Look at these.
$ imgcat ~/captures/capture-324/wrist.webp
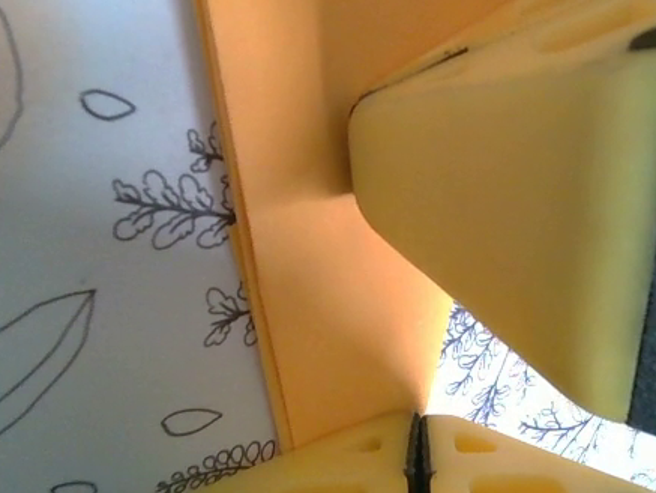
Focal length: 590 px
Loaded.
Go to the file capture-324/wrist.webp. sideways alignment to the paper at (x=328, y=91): 1 cm left
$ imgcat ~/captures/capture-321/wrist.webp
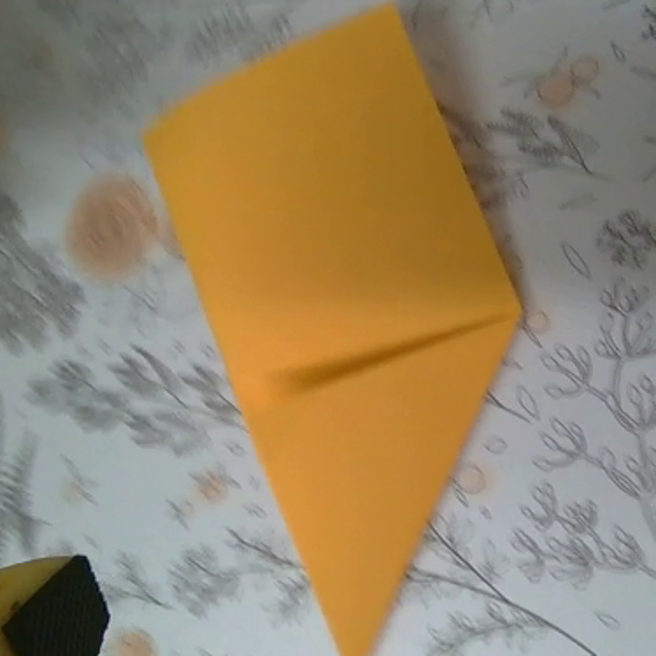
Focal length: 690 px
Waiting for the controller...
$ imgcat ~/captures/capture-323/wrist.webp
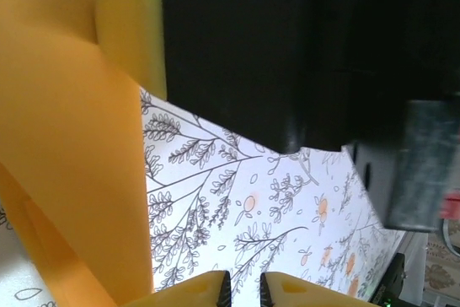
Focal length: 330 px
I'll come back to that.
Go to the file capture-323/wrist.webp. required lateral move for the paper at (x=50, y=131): left
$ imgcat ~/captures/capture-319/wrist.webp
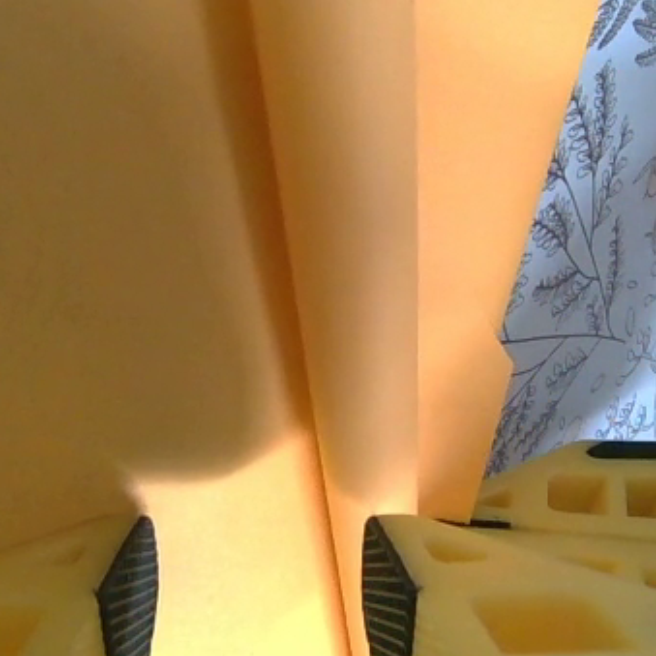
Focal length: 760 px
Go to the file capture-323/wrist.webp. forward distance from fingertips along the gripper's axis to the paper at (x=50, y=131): 2 cm
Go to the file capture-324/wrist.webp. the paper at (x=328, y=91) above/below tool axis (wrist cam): 6 cm up
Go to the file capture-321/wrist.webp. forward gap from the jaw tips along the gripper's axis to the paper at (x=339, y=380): 12 cm
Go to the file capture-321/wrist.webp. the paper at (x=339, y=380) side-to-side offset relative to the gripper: 3 cm left
